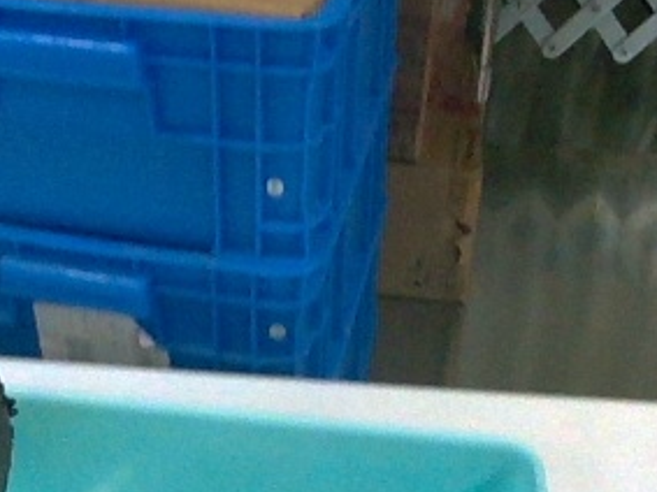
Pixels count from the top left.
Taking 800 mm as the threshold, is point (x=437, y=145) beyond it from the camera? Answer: Yes
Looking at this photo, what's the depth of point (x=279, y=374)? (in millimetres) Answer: Approximately 631 mm
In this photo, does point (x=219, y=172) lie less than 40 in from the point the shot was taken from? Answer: Yes
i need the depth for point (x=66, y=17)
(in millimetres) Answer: Approximately 523 mm
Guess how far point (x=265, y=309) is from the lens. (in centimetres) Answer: Approximately 60.3 cm
